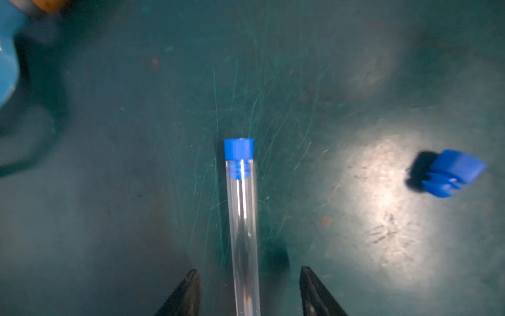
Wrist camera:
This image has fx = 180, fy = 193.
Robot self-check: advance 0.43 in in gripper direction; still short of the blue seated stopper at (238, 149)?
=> yes
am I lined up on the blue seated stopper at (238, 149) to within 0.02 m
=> no
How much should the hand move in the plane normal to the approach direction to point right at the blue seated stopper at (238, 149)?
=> left 0.2 in, then up 2.2 in
